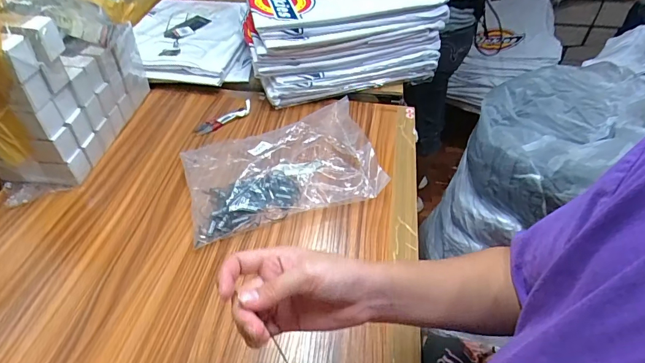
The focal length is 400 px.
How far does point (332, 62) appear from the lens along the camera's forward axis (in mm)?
743

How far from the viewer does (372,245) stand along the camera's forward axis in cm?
53.1

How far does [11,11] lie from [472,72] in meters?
1.602

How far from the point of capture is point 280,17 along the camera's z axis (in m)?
0.716

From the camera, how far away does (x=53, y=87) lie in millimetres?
540

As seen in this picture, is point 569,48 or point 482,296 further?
point 569,48

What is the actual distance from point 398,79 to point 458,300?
530 millimetres

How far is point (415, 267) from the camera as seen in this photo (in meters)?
0.356

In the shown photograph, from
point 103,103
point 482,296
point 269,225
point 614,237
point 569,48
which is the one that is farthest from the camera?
point 569,48

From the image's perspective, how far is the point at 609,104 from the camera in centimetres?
82.3

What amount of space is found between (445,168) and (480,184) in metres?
1.181

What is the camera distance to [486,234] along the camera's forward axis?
89.4cm

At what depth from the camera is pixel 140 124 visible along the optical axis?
0.706 meters

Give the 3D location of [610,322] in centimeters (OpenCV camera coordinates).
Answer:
(15.8, 7.7, 22.0)

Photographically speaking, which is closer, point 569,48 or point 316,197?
point 316,197

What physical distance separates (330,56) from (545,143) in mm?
459

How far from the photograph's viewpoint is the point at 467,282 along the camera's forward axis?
14.70 inches

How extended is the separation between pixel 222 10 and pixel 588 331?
98.2cm

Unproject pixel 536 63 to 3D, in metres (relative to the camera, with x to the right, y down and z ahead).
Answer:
(0.896, -0.494, 1.673)

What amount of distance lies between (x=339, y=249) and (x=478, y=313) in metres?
0.199

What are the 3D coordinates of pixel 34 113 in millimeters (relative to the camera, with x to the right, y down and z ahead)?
(-370, -87, 512)

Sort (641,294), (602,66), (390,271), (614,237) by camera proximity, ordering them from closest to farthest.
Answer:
1. (641,294)
2. (614,237)
3. (390,271)
4. (602,66)

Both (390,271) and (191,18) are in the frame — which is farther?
(191,18)
